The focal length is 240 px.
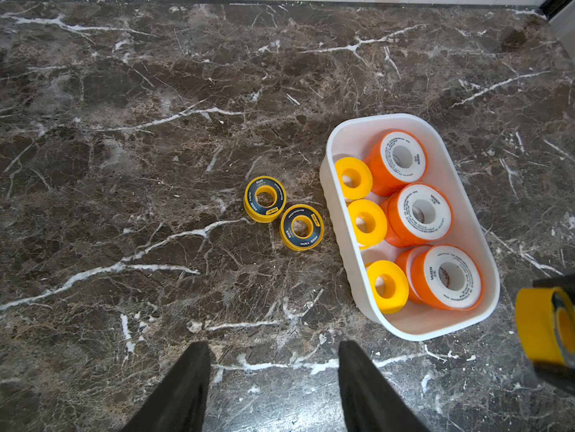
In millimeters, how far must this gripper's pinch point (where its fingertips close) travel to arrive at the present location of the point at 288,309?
209

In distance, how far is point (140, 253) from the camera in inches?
10.92

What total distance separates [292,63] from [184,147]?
22.4 centimetres

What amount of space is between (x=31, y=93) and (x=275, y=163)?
0.341 m

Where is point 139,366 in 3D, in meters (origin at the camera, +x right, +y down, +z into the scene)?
(-0.158, 0.150, 0.248)

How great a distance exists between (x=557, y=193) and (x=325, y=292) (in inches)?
17.33

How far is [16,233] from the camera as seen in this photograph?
25.6 cm

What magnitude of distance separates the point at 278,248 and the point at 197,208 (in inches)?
4.54

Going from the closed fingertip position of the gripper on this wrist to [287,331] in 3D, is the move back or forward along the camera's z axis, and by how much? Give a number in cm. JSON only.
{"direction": "forward", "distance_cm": 19.4}

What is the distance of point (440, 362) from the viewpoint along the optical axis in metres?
0.317

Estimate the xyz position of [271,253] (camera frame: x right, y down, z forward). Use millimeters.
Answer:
(-22, 46, 310)

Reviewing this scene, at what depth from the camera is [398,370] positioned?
0.304 metres

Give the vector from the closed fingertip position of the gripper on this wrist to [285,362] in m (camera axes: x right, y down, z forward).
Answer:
(0.003, 0.108, 0.184)

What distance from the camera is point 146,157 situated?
1.018 feet

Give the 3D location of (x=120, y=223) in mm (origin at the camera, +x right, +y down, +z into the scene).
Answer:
(-204, 9, 282)

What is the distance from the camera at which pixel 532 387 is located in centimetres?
33.1

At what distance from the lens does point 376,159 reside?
1.076 ft

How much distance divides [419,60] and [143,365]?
0.616 metres

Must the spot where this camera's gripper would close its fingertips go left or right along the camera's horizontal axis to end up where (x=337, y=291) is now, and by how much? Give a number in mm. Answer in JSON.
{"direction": "right", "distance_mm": 69}

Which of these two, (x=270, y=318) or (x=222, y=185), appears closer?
(x=270, y=318)

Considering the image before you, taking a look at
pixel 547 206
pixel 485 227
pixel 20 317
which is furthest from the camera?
pixel 547 206

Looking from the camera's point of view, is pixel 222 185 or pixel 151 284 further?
pixel 222 185

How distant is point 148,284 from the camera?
0.888ft

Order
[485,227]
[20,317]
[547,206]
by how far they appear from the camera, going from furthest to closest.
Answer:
1. [547,206]
2. [485,227]
3. [20,317]

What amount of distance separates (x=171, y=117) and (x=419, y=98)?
16.22 inches

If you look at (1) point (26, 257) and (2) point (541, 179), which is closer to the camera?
(1) point (26, 257)

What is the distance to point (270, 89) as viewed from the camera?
14.93 inches
